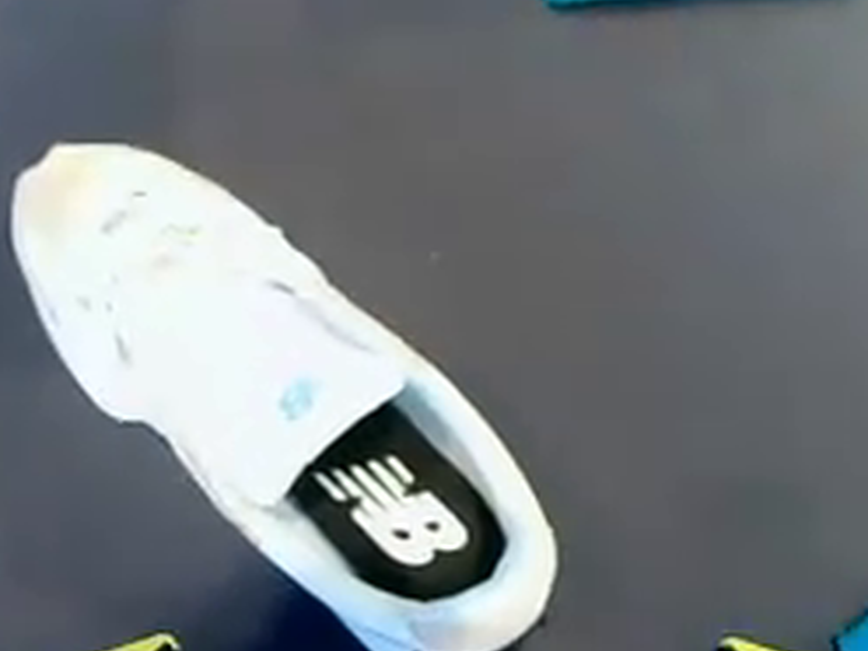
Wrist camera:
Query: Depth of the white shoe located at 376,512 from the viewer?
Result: 287 mm
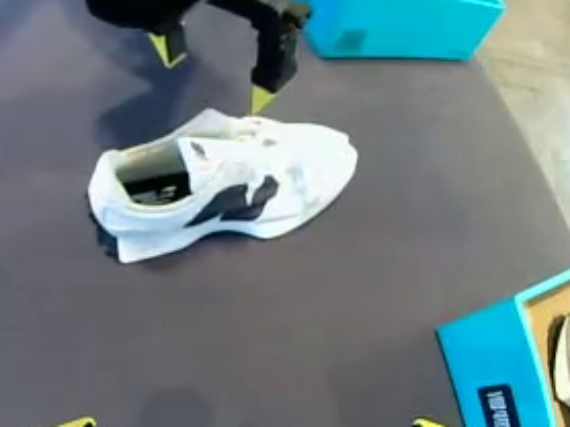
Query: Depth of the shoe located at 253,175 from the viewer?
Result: 391 mm
